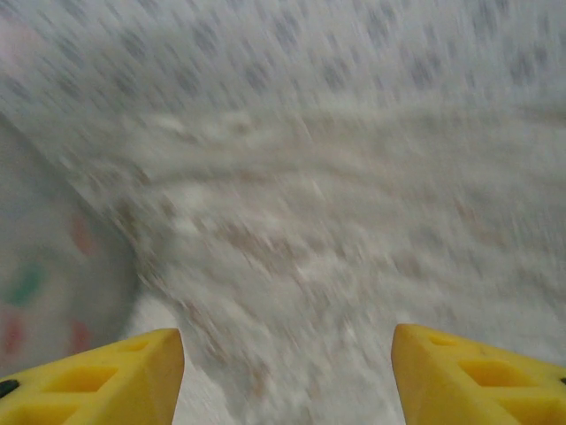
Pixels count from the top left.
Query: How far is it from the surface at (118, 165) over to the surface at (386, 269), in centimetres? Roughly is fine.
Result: 40 centimetres.
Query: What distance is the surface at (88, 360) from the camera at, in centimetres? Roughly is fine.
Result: 7 centimetres.
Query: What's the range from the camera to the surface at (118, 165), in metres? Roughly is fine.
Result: 0.51 metres.
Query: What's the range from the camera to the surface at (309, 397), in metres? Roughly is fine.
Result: 0.29 metres.
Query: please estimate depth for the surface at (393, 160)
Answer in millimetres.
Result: 414 millimetres.
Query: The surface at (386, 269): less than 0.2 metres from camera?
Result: Nope.
